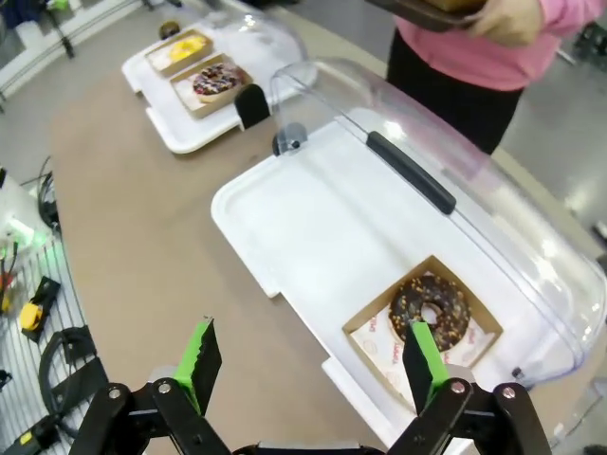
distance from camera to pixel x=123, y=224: 504 mm
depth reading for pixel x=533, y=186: 1475 mm
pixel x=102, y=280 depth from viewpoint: 462 mm
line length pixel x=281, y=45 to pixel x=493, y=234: 458 mm
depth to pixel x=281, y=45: 512 mm
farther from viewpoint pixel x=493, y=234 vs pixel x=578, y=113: pixel x=578, y=113
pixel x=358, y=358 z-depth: 370 mm
